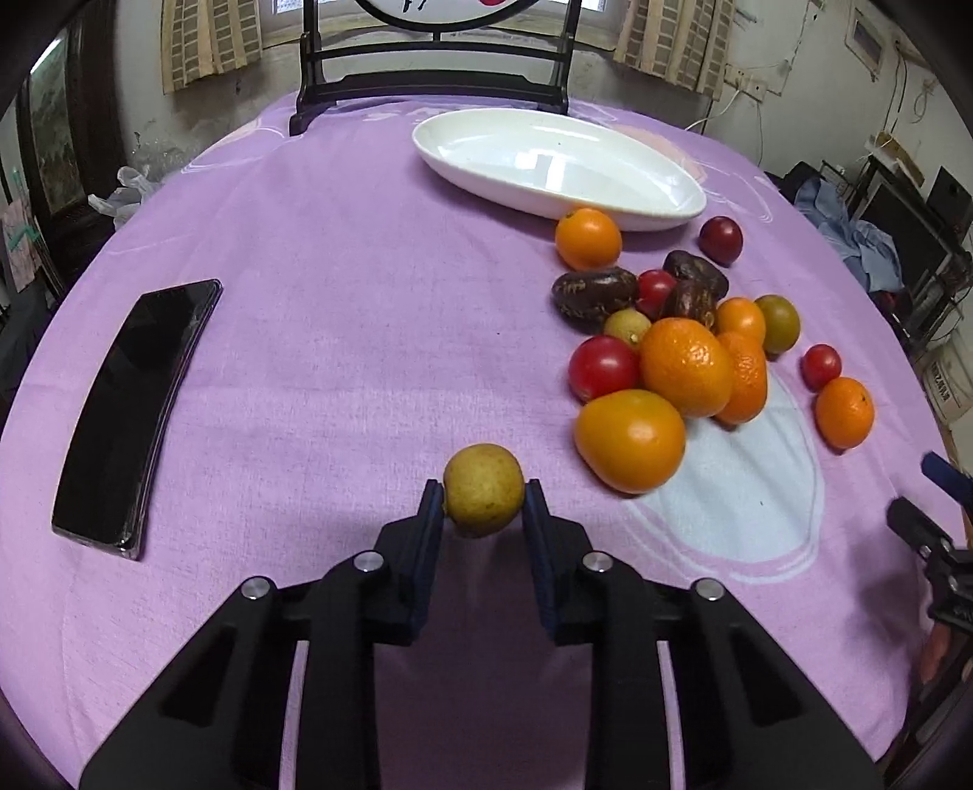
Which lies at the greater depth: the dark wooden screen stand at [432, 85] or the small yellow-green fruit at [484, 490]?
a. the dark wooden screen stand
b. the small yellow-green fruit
a.
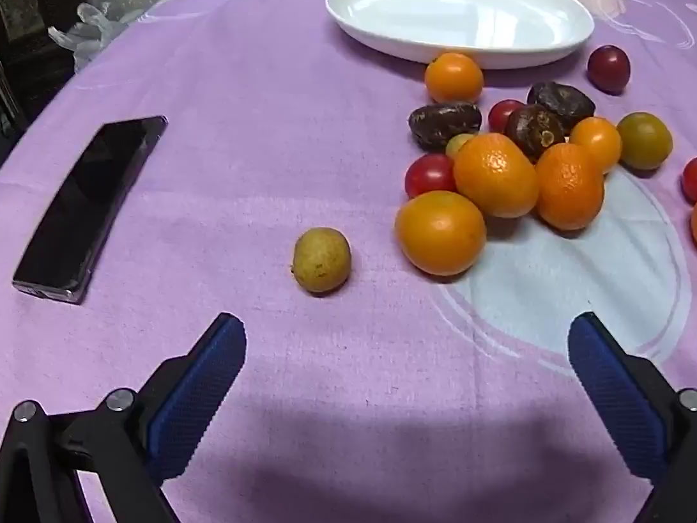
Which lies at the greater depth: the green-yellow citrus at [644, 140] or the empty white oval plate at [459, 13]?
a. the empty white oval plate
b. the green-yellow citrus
a.
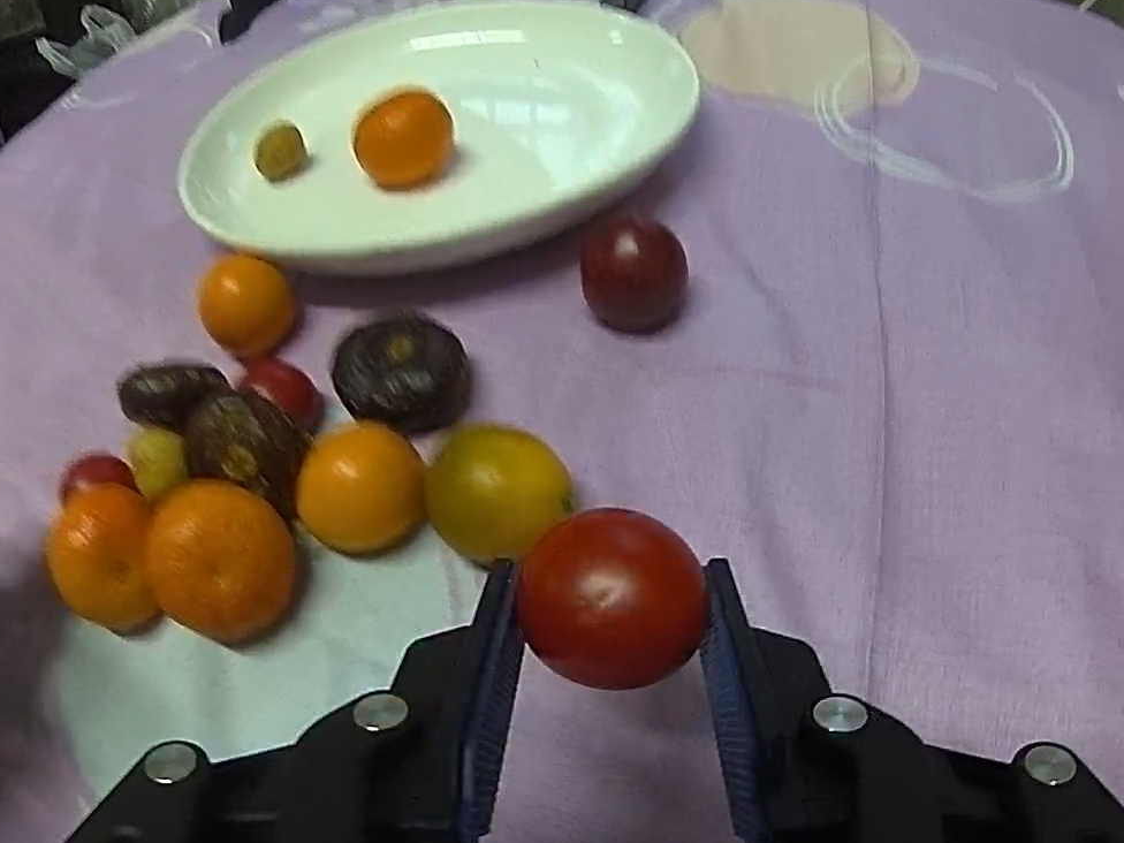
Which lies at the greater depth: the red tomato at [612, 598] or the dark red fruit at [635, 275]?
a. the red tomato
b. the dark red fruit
b.
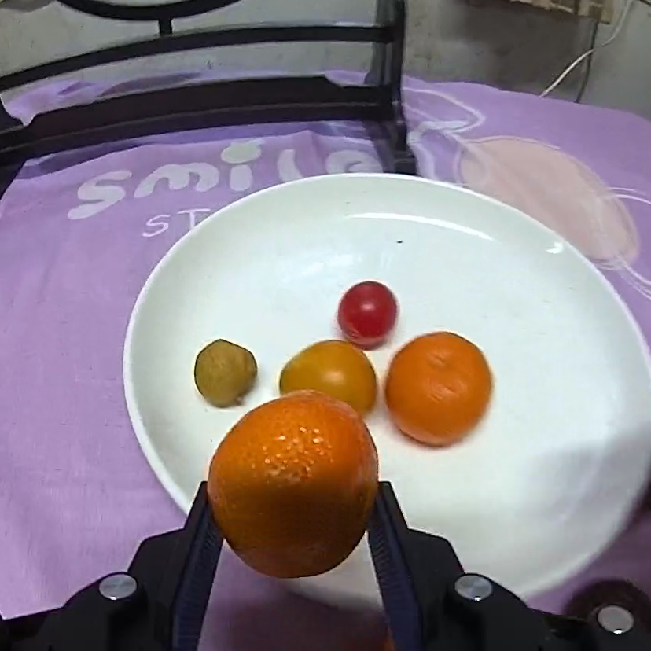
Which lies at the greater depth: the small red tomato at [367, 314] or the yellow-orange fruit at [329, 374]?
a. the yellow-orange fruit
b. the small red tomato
b.
